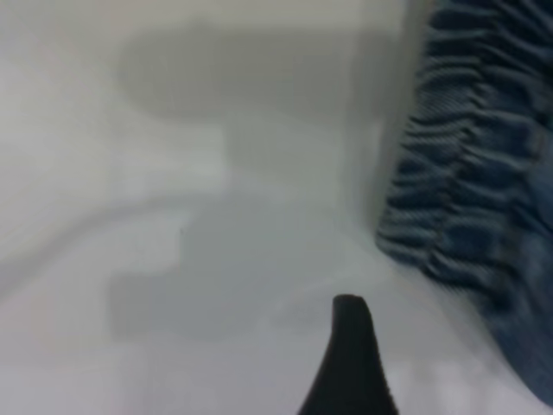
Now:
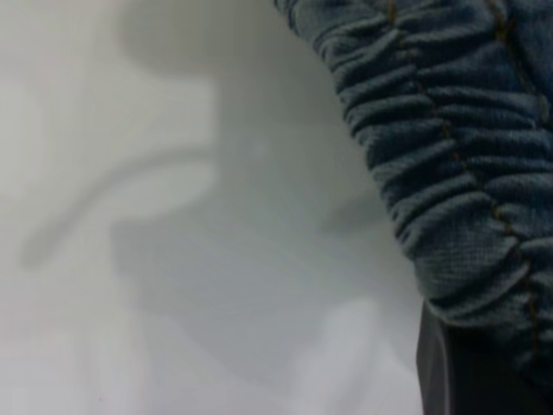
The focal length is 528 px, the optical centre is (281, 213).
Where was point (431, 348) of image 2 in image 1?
on the gripper
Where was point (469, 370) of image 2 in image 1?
on the gripper
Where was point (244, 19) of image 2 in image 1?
out of view
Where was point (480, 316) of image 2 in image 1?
on the gripper
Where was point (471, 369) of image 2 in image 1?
on the gripper
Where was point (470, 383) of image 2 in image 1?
on the gripper
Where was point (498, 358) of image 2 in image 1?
on the gripper
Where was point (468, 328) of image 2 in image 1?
on the gripper
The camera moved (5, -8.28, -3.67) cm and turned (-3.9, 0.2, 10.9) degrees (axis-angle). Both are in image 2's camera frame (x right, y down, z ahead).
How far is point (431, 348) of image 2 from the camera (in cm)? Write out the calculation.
Same point in image 1: it moves with the camera, so can't triangulate
Depth by eye ≈ 11.6 cm
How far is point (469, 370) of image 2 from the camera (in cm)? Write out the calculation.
Same point in image 1: it moves with the camera, so can't triangulate
Depth by eye ≈ 9.4 cm
